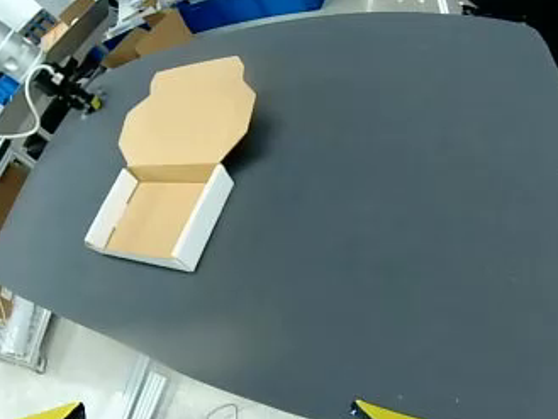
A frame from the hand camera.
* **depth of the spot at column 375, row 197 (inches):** 15.8
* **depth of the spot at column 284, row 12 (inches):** 91.6
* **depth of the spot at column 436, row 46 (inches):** 20.3
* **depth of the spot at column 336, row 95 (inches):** 20.4
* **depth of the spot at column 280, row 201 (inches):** 17.5
